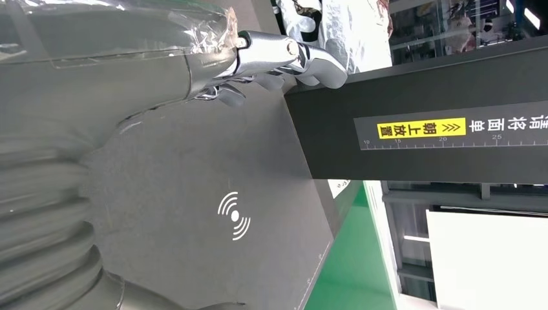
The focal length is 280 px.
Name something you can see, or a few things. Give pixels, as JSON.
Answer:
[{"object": "platform", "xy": [213, 168]}]

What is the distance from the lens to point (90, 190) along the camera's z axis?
0.175m
